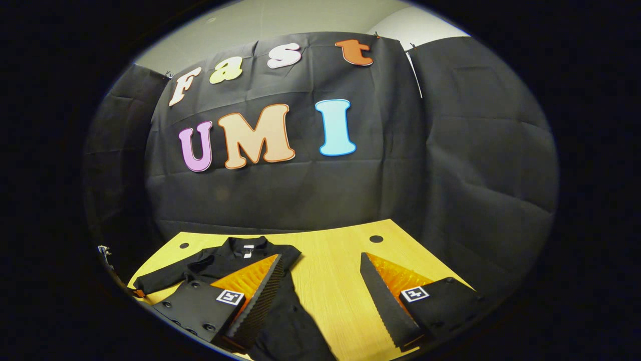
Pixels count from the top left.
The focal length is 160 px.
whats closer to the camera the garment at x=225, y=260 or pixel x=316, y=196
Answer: The garment at x=225, y=260 is closer to the camera.
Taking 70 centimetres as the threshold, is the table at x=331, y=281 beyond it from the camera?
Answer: no
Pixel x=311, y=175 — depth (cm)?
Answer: The camera is 72.6 centimetres from pixel x=311, y=175.
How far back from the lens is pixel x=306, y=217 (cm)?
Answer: Close to 77.4 centimetres.
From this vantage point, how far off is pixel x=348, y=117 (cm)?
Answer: Its depth is about 66.4 centimetres.
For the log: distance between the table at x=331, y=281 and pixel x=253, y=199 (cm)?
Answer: I'd say 56.7 centimetres.
